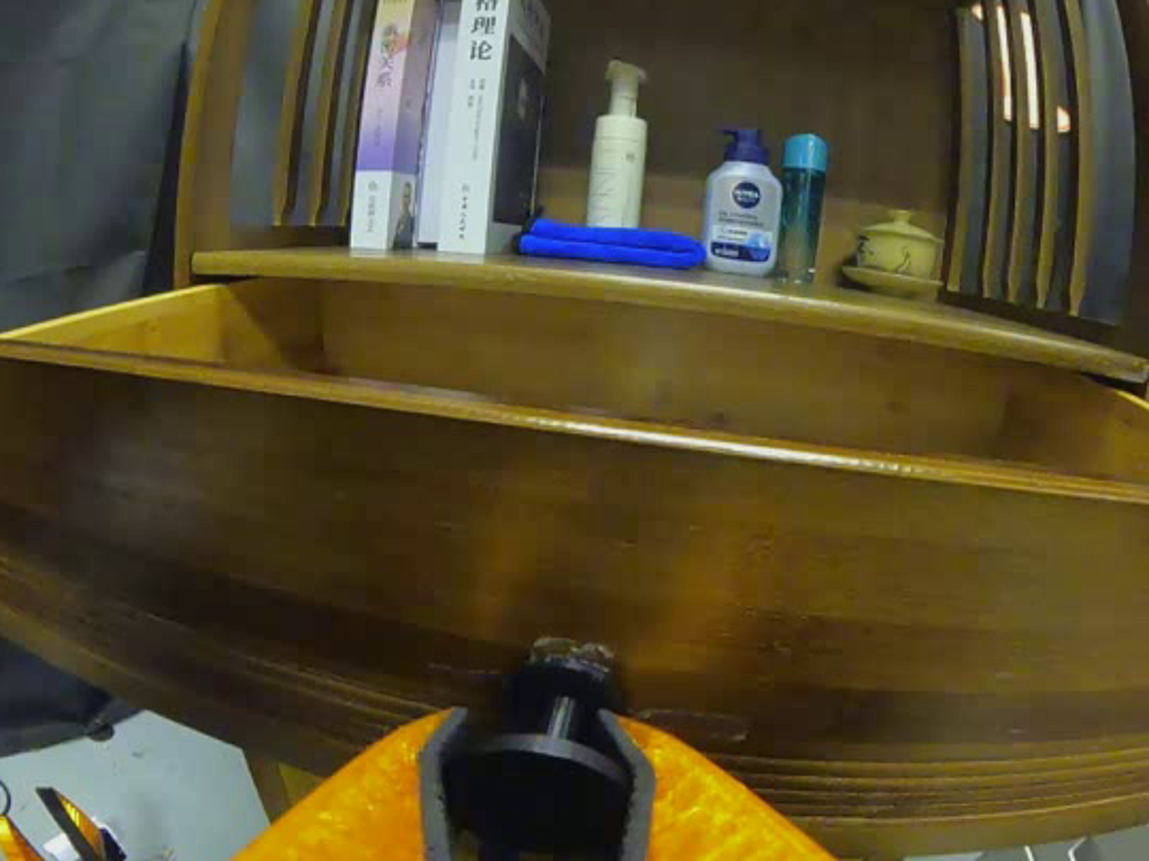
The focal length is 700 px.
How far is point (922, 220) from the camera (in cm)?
57.2
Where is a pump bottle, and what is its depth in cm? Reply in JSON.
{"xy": [620, 147], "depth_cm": 51.8}
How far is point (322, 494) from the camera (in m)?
0.151
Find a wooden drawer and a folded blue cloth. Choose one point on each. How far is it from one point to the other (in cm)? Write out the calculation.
Wooden drawer: at (643, 547), depth ≈ 14.1 cm
Folded blue cloth: at (611, 243), depth ≈ 48.9 cm
Gap across the image ≈ 19.7 cm
Depth gap = 48.9 - 14.1 = 34.8 cm
Straight-line distance = √(gap across the image² + depth gap²) = √(19.7² + 34.8²) = 40.0 cm
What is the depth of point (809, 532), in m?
0.134
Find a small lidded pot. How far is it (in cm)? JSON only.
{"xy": [896, 251], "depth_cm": 50.7}
